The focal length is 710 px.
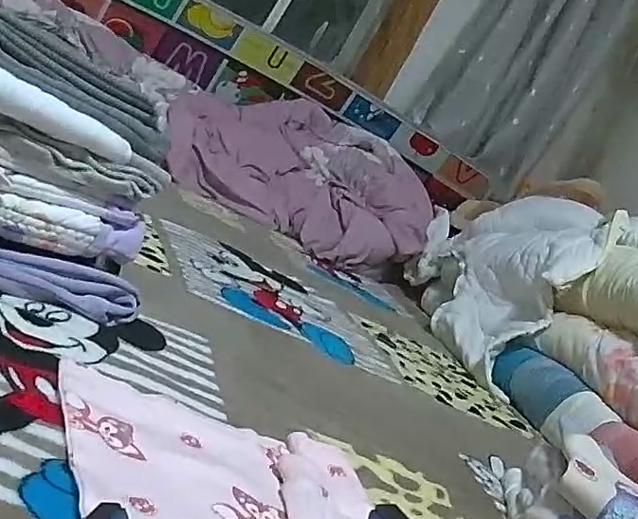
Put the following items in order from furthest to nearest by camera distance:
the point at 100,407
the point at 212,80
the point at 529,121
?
the point at 529,121, the point at 212,80, the point at 100,407

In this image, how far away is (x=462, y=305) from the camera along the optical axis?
52.65 inches

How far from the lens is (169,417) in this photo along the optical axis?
0.433 m

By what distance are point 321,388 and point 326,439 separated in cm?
12.3

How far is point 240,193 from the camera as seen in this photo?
150.5 centimetres

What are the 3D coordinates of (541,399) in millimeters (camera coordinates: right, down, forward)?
(354, 212, 1060)

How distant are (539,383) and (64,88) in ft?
2.827

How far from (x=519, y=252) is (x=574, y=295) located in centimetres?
18.7

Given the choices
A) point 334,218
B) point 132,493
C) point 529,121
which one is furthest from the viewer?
point 529,121

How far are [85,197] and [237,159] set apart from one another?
1037 mm

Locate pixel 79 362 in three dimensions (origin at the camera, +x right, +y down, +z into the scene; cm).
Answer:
(-15.7, 6.6, 44.0)

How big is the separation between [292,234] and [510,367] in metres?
0.592

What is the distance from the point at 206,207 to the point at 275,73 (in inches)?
23.64

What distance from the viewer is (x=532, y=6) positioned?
1932mm

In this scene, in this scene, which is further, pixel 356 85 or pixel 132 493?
pixel 356 85

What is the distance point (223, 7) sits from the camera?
1728mm

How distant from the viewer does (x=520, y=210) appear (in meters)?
1.535

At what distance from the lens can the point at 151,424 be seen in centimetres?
40.6

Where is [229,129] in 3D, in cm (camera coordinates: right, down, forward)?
(-20.1, -30.3, 160.8)

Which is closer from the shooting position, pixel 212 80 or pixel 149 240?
pixel 149 240

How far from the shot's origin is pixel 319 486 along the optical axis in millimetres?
436

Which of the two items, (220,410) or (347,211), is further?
(347,211)

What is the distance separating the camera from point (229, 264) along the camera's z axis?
0.994 metres
